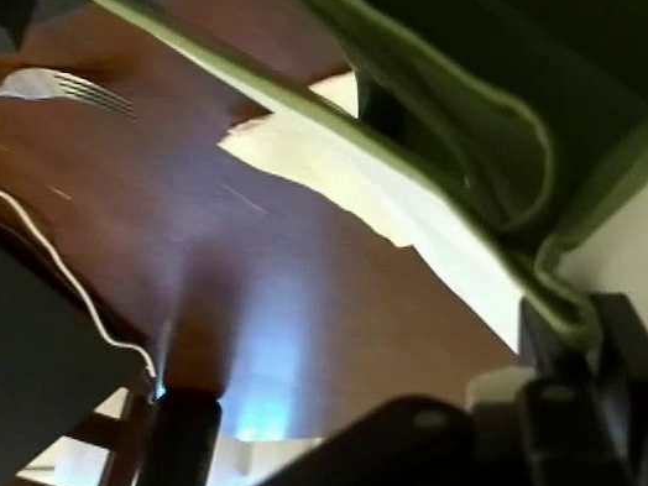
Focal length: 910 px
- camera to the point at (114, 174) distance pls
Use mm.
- About 606 mm.
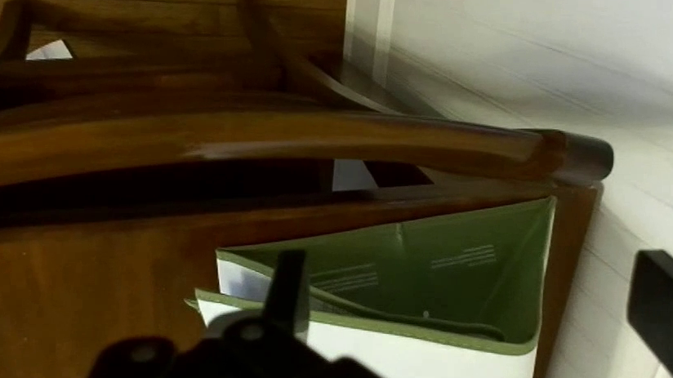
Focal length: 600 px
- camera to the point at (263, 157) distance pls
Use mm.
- About 255 mm.
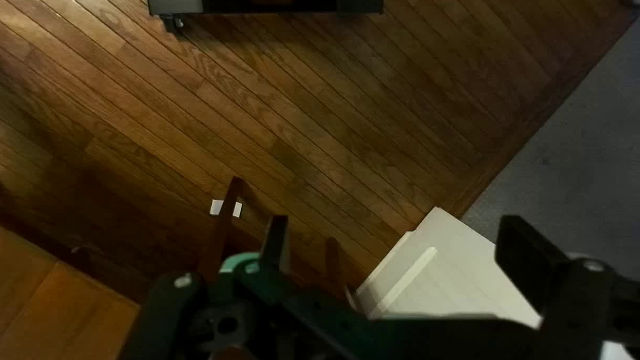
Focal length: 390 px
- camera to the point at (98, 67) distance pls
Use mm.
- About 1147 mm.
